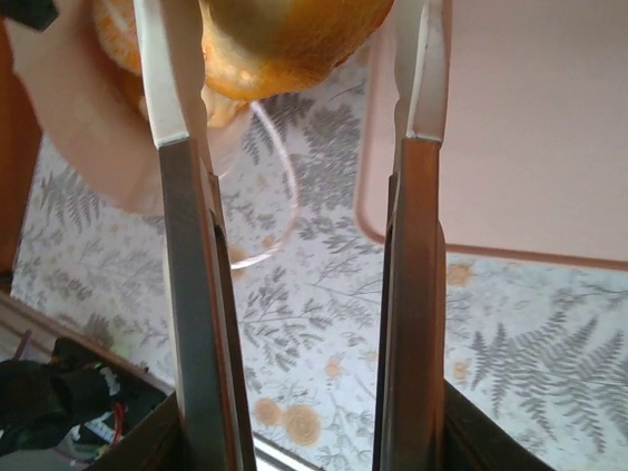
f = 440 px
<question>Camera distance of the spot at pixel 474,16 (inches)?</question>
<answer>About 14.7 inches</answer>
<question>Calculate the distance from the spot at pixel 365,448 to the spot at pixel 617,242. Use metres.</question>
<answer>About 0.269 metres</answer>
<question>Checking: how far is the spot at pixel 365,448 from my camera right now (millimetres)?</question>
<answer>About 393 millimetres</answer>
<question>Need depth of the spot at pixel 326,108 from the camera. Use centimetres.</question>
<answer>About 43.2 centimetres</answer>
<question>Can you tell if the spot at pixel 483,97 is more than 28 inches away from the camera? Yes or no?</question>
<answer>No</answer>
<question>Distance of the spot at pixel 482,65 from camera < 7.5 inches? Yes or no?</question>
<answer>No</answer>
